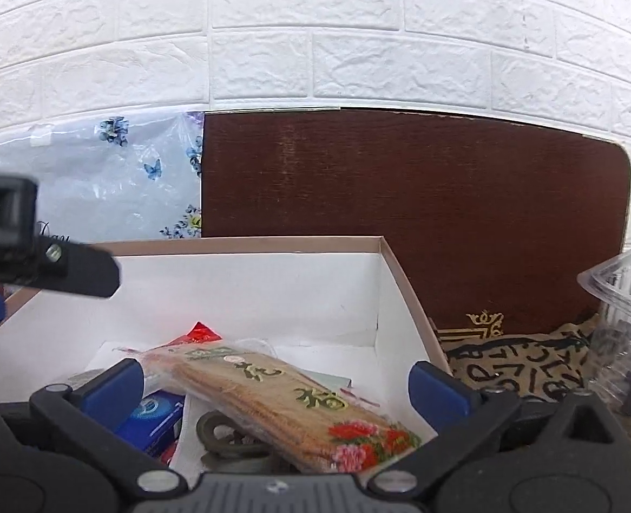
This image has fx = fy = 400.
[request] Work out how far pixel [275, 5] is from the camera's viewpoint. Answer in inches. No need to be exact.
[reply] Around 13 inches.
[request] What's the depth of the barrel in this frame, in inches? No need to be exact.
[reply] Not in frame.
[request] does pixel [105, 180] sit further than 7 inches away from the lens
[reply] Yep.
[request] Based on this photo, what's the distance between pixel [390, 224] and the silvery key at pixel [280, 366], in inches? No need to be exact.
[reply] Silvery key not found.
[request] Locate a blue packet and estimate the distance from the camera (inches).
[reply] [153, 419], 10 inches
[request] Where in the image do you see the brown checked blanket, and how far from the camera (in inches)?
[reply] Not visible.
